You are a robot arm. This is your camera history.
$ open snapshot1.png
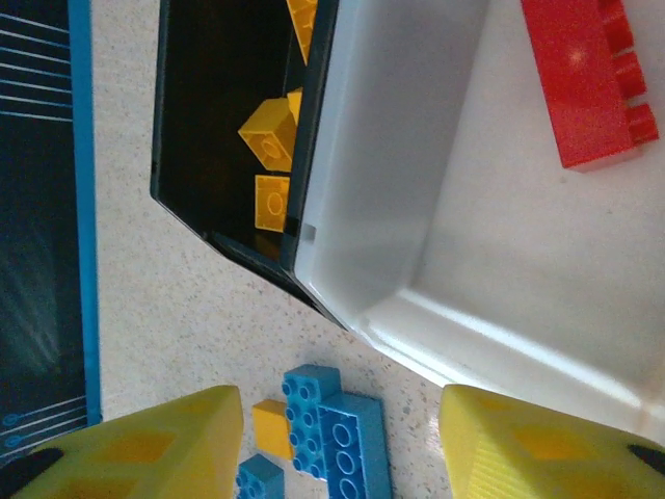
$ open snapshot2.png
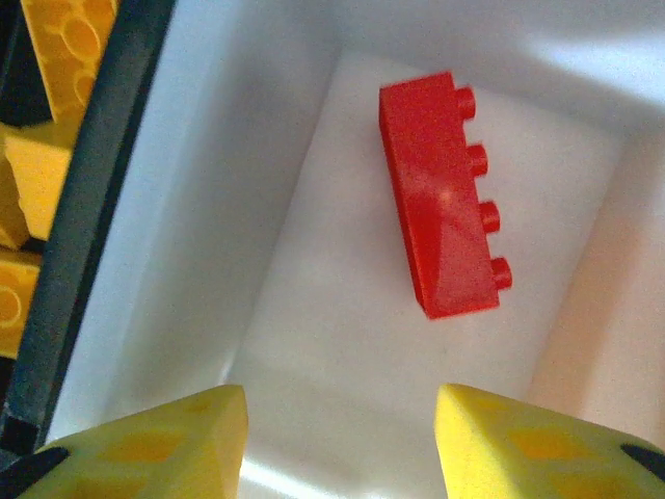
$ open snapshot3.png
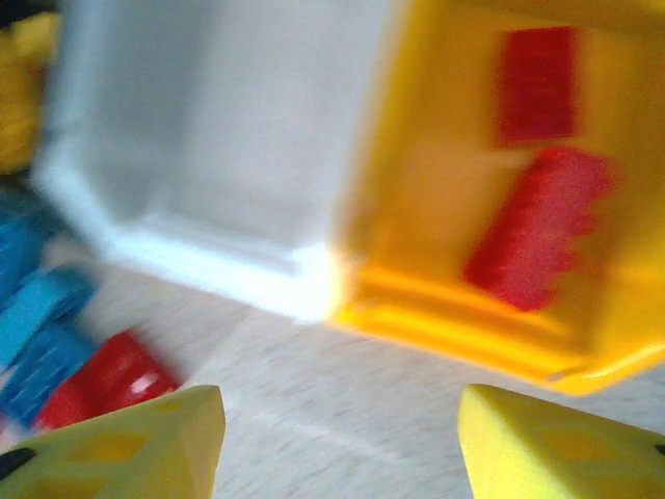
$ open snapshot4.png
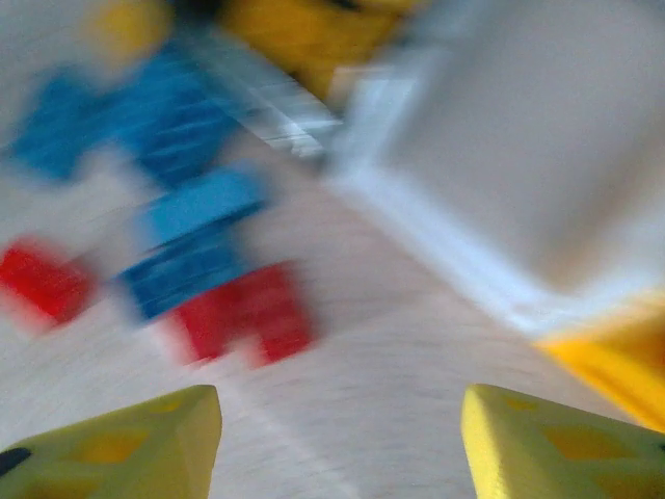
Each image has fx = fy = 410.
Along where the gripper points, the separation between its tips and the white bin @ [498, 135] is 0.15 m.
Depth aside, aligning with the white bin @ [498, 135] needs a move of 0.09 m right and 0.03 m up.
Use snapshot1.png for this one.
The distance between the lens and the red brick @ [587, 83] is 0.14 m.
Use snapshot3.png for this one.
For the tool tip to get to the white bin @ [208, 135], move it 0.07 m left, 0.03 m up and 0.17 m forward.
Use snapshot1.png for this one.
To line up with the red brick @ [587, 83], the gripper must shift right.
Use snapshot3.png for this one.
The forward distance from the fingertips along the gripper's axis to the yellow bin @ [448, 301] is 0.10 m.
